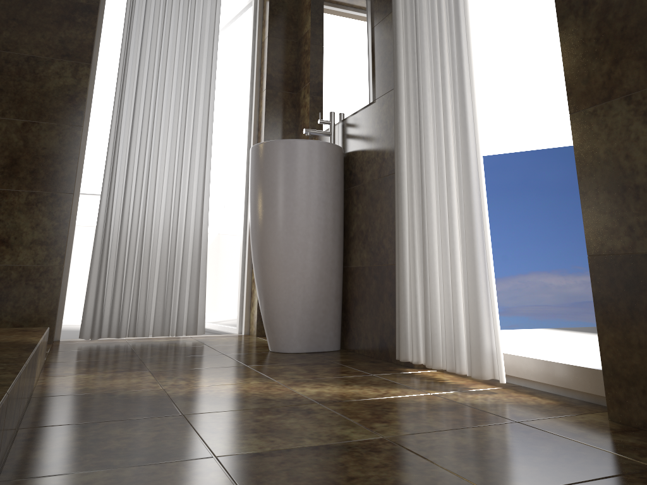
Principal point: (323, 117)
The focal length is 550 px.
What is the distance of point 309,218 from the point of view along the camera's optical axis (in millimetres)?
2361

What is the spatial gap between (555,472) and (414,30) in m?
1.54

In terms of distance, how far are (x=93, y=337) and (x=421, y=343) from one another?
164cm

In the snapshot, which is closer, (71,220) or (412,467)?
(412,467)

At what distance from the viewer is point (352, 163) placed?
2581 millimetres

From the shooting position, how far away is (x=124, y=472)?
87 cm

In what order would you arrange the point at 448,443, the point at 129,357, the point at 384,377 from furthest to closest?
the point at 129,357, the point at 384,377, the point at 448,443

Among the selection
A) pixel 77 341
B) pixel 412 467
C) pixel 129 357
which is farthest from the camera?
pixel 77 341

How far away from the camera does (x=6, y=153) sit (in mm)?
2722

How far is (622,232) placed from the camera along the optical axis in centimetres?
124

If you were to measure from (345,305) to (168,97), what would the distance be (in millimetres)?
1504

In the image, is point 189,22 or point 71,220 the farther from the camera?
point 189,22

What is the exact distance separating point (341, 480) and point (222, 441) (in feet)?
1.00

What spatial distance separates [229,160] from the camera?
12.1 feet

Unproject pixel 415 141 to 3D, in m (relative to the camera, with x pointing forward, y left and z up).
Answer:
(2.00, -0.34, -0.09)

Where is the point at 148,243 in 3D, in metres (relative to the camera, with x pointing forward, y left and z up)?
(2.82, 0.90, -0.65)

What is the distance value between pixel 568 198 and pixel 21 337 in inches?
604

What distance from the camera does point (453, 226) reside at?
175 centimetres

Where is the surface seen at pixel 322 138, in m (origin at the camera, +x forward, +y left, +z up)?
(2.96, 0.01, -0.12)

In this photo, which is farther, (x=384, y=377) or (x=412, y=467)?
(x=384, y=377)

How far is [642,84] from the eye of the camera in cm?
124

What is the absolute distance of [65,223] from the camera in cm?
274

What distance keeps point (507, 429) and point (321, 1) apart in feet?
8.18
